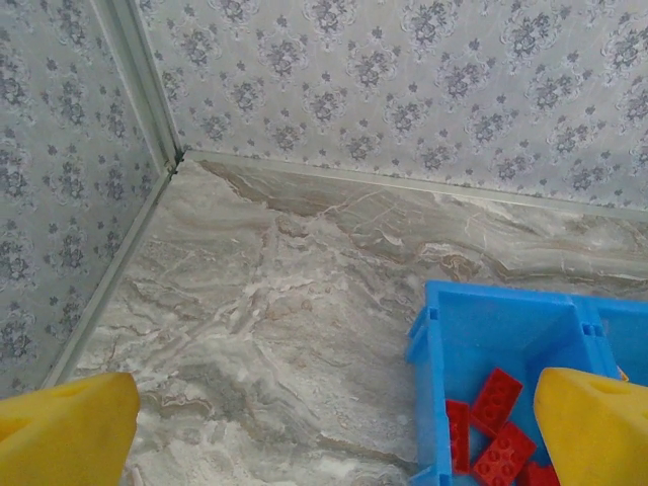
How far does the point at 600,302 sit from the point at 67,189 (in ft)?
1.92

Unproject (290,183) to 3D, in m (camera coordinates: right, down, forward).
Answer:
(-0.059, -0.092, 0.609)

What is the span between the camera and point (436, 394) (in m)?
0.32

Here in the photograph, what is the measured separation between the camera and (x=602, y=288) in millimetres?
523

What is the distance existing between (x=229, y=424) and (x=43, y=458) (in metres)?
0.37

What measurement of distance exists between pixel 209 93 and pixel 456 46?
0.34m

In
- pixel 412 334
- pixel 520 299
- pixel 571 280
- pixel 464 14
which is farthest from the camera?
pixel 571 280

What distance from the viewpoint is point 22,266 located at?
1.345 feet

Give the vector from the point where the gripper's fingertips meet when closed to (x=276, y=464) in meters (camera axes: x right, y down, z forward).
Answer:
(-0.052, 0.179, 0.291)

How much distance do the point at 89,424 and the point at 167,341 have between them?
1.334 feet

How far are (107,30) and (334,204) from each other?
35.9 cm

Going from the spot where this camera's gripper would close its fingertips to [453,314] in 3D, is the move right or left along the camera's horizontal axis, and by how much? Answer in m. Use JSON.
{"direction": "right", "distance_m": 0.126}

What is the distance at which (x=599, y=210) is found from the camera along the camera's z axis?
0.61 metres

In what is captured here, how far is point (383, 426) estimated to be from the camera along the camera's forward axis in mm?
409

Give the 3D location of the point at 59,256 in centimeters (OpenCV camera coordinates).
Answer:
(-31.6, 1.5, 46.1)

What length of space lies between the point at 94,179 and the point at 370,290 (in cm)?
37.9

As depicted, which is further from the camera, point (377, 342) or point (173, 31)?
point (173, 31)

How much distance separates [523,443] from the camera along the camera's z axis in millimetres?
383

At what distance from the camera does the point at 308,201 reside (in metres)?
0.59

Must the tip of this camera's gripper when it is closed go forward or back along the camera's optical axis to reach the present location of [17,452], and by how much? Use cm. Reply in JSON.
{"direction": "back", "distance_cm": 3.3}

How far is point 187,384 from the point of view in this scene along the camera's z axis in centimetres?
42.5

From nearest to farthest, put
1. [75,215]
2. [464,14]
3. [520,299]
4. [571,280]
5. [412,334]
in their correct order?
[520,299] → [412,334] → [464,14] → [75,215] → [571,280]

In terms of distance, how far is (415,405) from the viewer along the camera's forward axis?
42.1 cm

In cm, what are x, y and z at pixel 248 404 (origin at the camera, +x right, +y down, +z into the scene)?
(-8.4, 16.9, 41.6)

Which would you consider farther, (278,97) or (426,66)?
(278,97)

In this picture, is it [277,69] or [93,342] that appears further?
[277,69]

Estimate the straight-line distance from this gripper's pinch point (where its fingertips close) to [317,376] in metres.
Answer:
0.36
